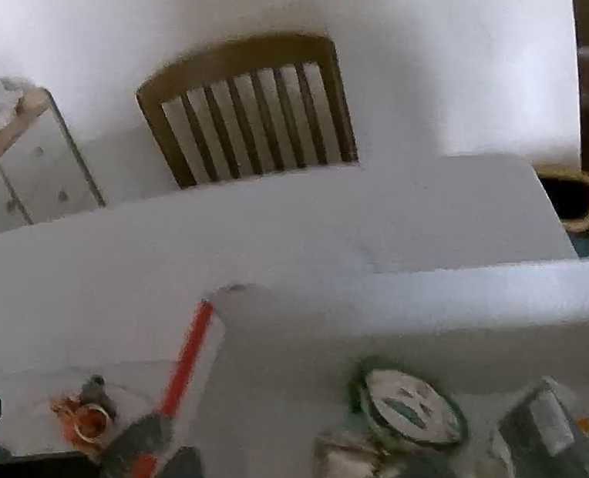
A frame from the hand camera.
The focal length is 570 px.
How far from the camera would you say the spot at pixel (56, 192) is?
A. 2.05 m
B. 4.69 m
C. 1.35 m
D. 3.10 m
C
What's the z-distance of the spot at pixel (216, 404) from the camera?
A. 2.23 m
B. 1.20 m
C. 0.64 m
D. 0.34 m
D
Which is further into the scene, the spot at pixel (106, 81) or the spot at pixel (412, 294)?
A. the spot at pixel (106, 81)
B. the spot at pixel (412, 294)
A
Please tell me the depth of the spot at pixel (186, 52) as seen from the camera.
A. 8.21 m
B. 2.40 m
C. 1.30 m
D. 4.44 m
C
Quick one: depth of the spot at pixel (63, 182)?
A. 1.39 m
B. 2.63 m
A
